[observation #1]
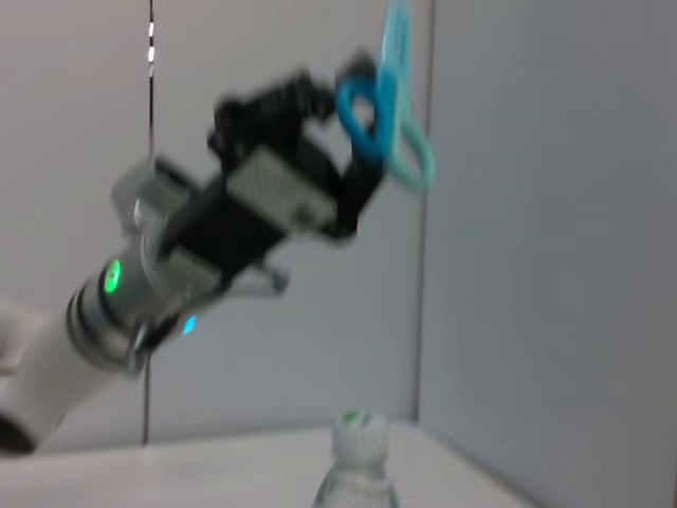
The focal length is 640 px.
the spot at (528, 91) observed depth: 69.7 centimetres.
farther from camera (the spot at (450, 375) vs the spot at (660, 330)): The spot at (450, 375).
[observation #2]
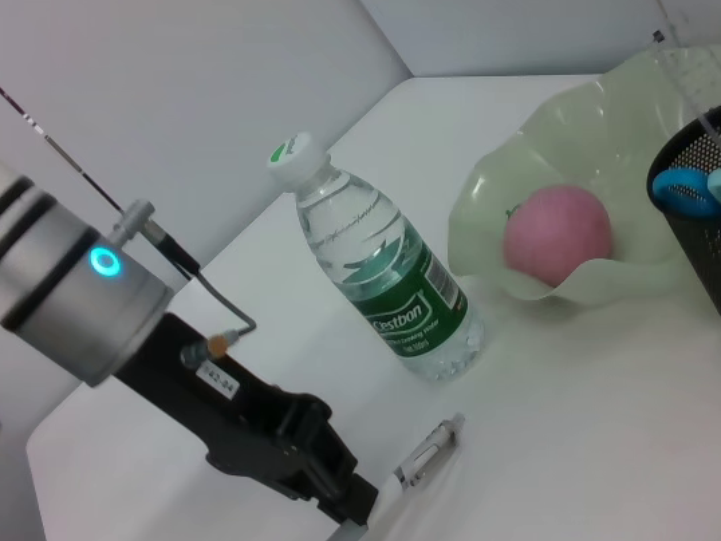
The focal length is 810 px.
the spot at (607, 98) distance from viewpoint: 55.7 centimetres.
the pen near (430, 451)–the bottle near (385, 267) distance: 10.8 centimetres.
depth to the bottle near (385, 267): 47.0 centimetres.
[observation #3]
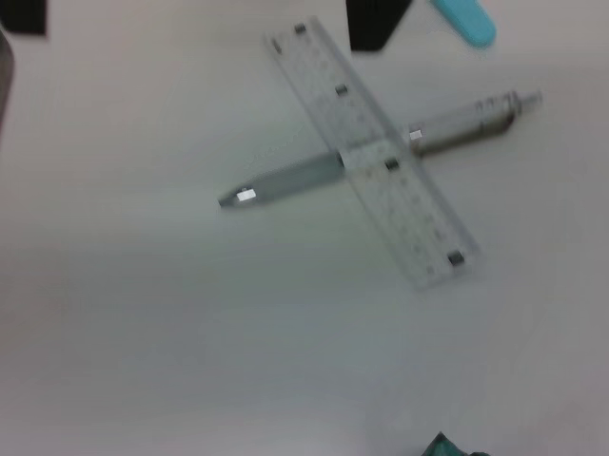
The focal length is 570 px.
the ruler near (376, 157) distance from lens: 24.6 centimetres.
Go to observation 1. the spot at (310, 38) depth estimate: 81.2 centimetres.
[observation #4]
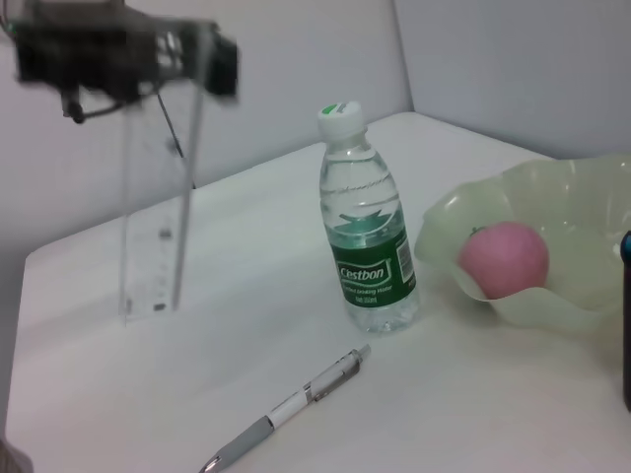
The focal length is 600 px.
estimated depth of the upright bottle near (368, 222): 42.4 centimetres.
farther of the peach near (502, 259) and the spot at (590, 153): The spot at (590, 153).
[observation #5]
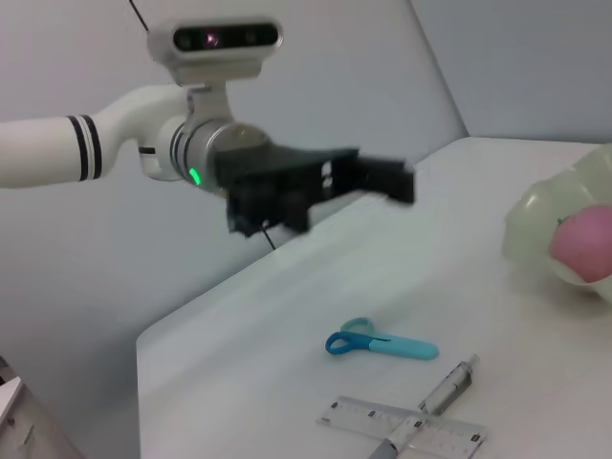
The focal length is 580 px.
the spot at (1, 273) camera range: 78.0 centimetres.
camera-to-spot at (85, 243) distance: 81.1 centimetres.
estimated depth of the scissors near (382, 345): 50.2 centimetres.
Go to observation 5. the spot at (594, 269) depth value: 41.3 centimetres.
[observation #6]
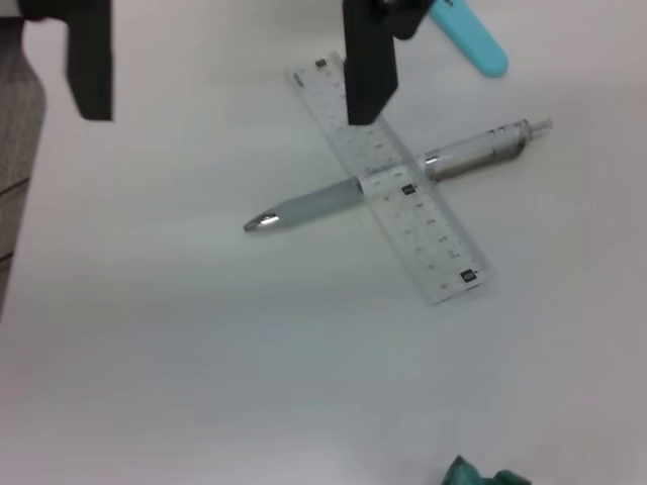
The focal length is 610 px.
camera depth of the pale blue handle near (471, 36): 31.5 centimetres.
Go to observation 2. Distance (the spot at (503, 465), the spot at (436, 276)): 11.8 centimetres.
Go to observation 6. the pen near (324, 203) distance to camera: 27.5 centimetres.
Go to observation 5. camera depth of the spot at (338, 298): 64.0 centimetres.
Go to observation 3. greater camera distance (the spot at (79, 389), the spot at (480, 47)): The spot at (480, 47).
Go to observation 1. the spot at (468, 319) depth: 78.6 centimetres.
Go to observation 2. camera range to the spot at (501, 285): 45.7 centimetres.
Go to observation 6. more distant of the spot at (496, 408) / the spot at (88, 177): The spot at (88, 177).
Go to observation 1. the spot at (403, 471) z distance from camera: 73.6 centimetres.
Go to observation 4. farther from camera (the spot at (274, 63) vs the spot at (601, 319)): The spot at (274, 63).
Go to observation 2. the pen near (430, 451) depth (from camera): 46.0 centimetres.
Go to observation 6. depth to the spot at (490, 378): 23.9 centimetres.
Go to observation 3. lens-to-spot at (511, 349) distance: 21.6 centimetres.
